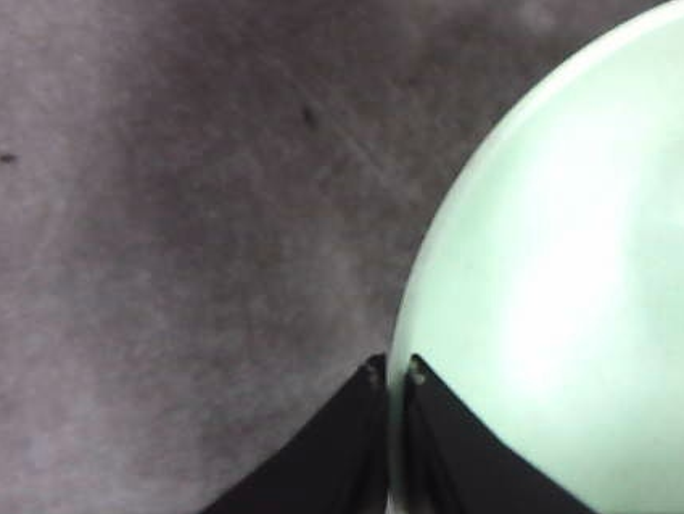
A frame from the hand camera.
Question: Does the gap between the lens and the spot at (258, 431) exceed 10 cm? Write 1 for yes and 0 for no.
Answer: 1

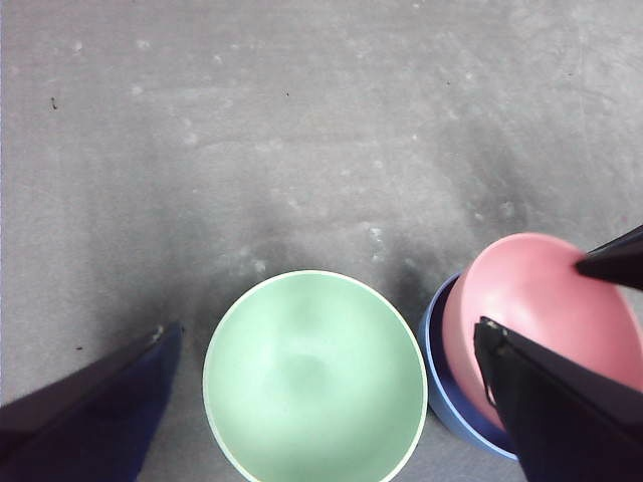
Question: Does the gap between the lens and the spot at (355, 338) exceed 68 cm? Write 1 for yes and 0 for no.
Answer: 0

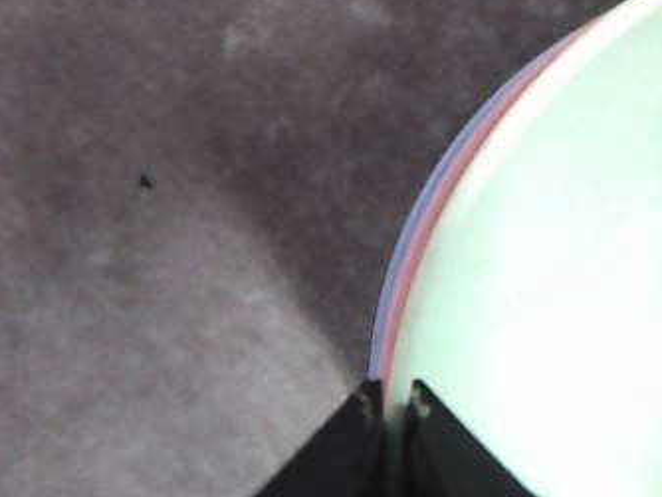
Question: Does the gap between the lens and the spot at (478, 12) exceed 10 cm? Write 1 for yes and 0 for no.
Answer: 1

